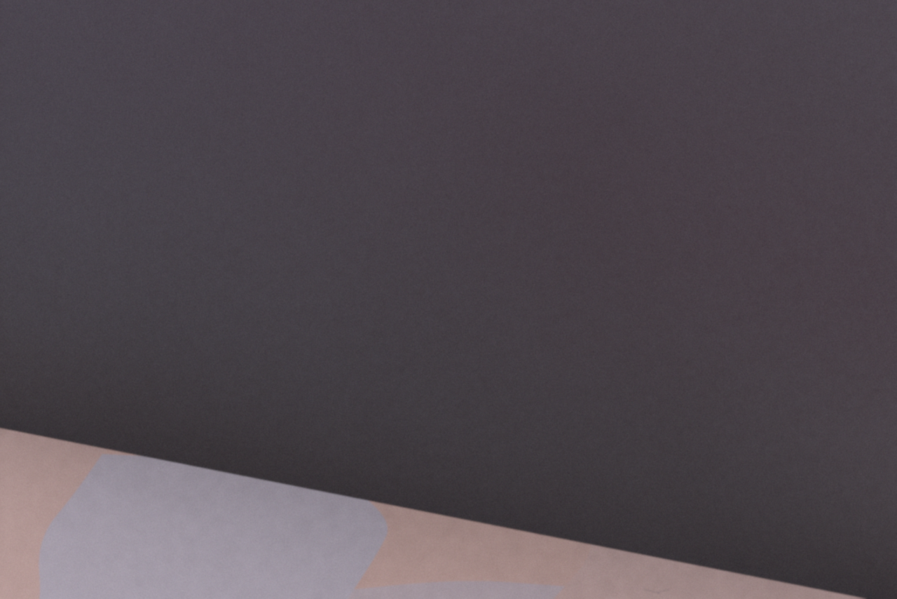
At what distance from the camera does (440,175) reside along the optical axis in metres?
0.551

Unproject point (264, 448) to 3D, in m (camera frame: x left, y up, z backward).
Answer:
(0.042, -0.034, -0.591)

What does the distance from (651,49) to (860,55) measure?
0.044 metres

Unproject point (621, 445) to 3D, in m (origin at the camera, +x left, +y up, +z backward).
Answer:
(-0.037, -0.031, -0.547)

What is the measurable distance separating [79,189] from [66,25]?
0.125 ft

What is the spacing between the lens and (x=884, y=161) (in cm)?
50.3

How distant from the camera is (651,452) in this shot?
54.4 centimetres

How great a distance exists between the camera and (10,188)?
1.988ft

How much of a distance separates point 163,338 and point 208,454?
0.029m

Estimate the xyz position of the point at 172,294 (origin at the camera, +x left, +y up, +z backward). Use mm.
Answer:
(64, 1, -592)

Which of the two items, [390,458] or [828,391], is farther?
[390,458]

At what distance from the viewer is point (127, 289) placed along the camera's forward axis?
23.52 inches

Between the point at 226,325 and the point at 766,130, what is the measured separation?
0.465ft

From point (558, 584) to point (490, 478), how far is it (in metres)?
0.038

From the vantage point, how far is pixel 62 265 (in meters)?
0.604

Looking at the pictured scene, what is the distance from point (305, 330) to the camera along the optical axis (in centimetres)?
57.7

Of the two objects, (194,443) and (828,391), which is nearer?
(828,391)

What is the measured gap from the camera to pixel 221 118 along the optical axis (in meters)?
0.573

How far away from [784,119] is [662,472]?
8.2cm

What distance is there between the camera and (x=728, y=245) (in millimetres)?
523

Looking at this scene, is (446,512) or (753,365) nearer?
(753,365)
